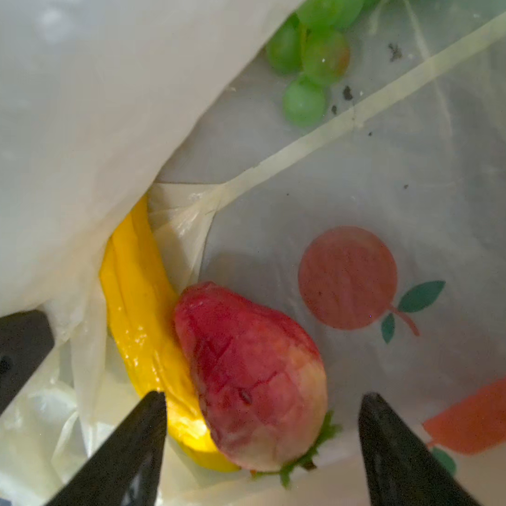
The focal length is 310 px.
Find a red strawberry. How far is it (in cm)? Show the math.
Location: (250, 352)
Endpoints: (197, 390), (318, 351)
Apparent size = √((318 - 197)² + (390 - 351)²) = 127 px
Actual size ≈ 4.4 cm
Distance = focal length · actual size / apparent size = 310 · 4.4 / 127 = 10.7 cm
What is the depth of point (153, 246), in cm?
13.2
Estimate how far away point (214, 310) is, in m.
0.11
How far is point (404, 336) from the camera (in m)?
0.14
